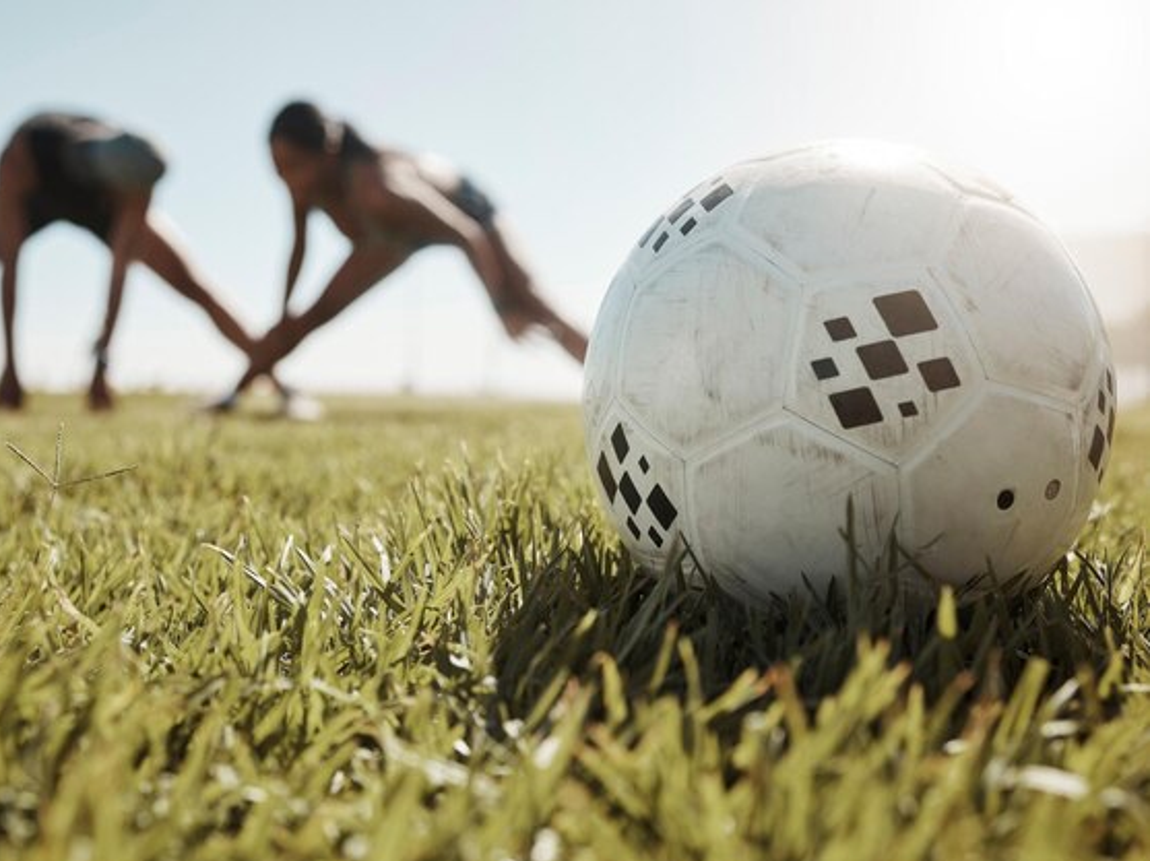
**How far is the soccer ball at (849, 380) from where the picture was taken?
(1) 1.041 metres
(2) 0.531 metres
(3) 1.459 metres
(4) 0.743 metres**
2

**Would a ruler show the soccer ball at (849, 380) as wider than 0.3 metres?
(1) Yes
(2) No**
2

